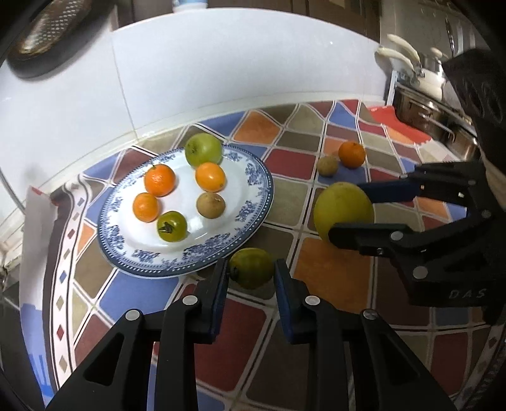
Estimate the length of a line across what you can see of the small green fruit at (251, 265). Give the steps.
Real size ≈ 2.8 cm
Edge pixels: (249, 247), (254, 289)
Size in pixels = √((254 − 249)² + (289 − 247)²) = 42 px
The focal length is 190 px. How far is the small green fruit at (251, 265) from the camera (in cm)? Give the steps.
Distance = focal length × real size / size in pixels = 190 × 2.8 / 42 = 12.7 cm
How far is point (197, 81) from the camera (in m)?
0.255
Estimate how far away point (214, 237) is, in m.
0.169
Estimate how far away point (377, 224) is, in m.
0.095
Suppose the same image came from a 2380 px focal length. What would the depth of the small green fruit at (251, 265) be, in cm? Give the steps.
Distance = focal length × real size / size in pixels = 2380 × 2.8 / 42 = 158.7 cm
